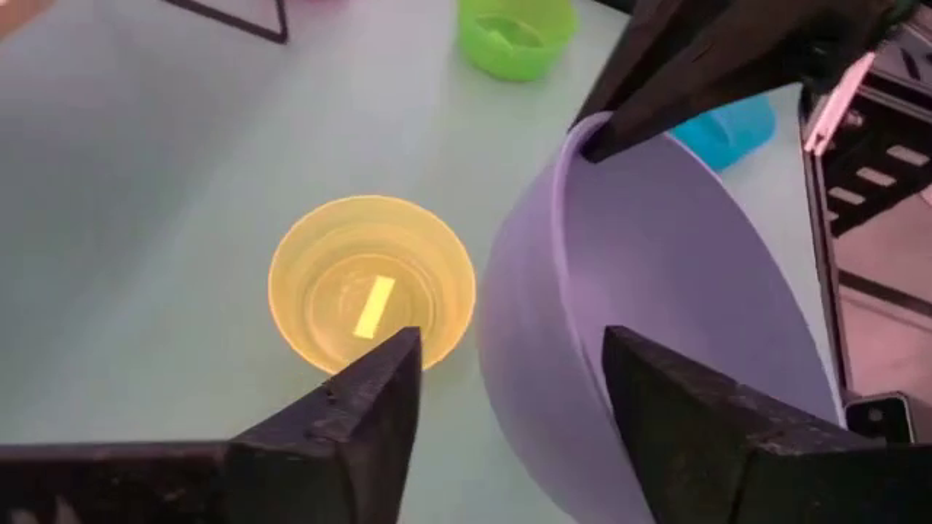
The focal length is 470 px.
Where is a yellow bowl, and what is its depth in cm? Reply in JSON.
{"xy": [370, 271], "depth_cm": 32.3}
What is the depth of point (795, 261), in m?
0.427
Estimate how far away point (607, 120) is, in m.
0.156
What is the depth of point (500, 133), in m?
0.432
